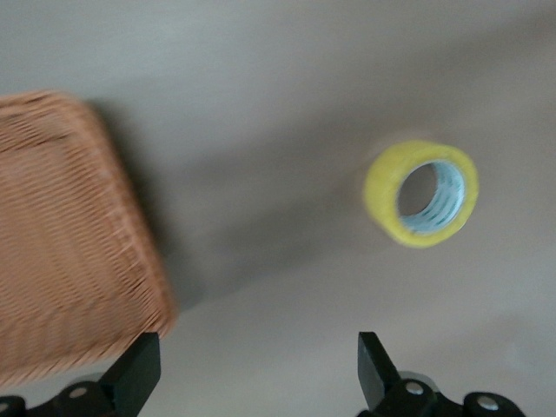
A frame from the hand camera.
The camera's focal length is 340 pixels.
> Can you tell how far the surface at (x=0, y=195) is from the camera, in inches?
12.5
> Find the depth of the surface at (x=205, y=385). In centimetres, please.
42.3
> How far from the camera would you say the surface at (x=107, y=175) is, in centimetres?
27.7
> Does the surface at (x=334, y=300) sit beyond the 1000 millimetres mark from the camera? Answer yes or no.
no
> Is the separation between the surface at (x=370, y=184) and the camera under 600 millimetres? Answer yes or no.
yes
